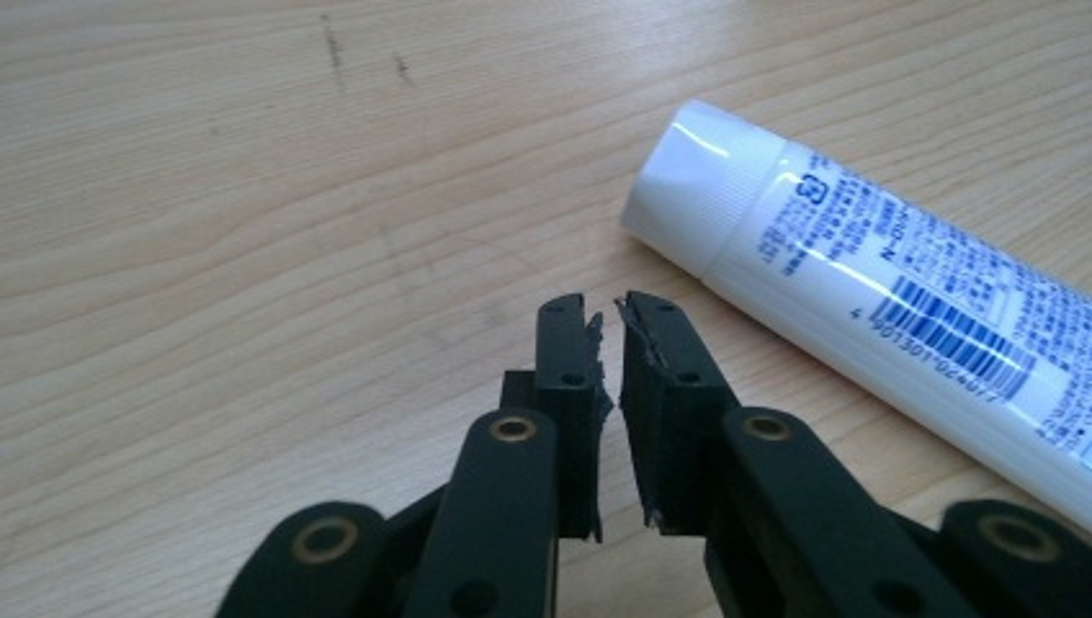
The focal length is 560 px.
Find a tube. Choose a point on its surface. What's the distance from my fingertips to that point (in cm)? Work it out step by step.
Where the fingertips would meet: pixel (594, 346), depth ≈ 11.4 cm
Tube: pixel (913, 305), depth ≈ 11.5 cm
Forward = object depth − fingertip depth = 11.5 − 11.4 = 0.1 cm
Right of the fingertips ≈ 6.7 cm
Down from the fingertips ≈ -0.8 cm
Distance = √(forward² + right² + down²) = √(0.1² + 6.7² + (-0.8)²) = 6.7 cm
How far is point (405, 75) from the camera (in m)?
0.191
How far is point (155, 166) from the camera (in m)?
0.173
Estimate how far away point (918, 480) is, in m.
0.129
